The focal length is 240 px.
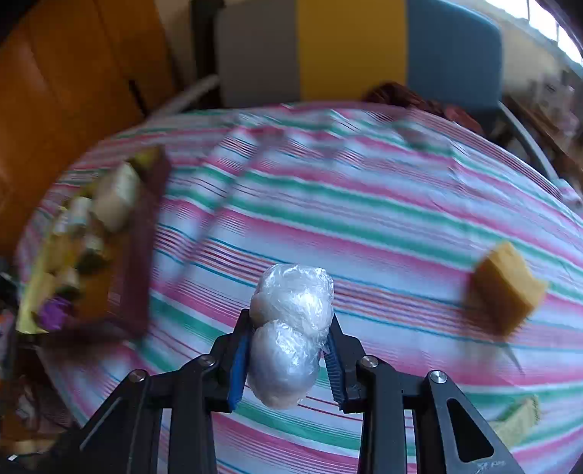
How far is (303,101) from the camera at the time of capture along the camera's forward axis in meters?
0.80

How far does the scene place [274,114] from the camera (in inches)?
17.34

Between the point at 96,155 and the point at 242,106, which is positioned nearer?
the point at 96,155

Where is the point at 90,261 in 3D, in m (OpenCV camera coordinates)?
(-0.279, 0.027, 0.235)

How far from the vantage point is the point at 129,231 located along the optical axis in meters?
0.18

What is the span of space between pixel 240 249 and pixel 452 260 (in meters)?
0.21

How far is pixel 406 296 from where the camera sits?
0.18m

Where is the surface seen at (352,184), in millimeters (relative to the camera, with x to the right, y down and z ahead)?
(70, -61, 261)

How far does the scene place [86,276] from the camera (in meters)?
0.23

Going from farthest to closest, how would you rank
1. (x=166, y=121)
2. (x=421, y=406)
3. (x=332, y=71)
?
(x=332, y=71) > (x=166, y=121) > (x=421, y=406)

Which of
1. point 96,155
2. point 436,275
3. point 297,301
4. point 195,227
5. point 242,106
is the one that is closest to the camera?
point 297,301

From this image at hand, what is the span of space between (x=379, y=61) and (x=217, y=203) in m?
0.75

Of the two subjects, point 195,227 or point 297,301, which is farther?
point 195,227

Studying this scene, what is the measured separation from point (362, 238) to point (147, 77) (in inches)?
54.96

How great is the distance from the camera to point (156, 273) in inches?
8.60

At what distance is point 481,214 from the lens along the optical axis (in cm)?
22.0

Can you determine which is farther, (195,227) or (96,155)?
(96,155)

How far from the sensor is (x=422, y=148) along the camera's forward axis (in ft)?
0.95

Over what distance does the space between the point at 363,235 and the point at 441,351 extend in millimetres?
130

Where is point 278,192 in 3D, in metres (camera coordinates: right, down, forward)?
(-0.014, -0.050, 0.261)

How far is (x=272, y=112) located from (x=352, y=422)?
52.0 cm

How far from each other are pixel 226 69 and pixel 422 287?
1046 millimetres

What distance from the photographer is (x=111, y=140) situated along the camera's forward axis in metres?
0.56
